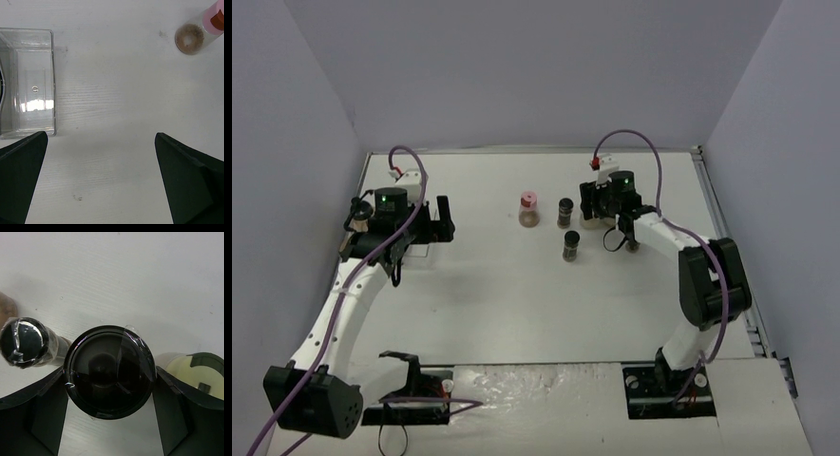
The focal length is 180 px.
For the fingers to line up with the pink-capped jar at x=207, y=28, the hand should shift 16.5 cm to the right.
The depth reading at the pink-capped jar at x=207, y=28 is 29.0 cm.
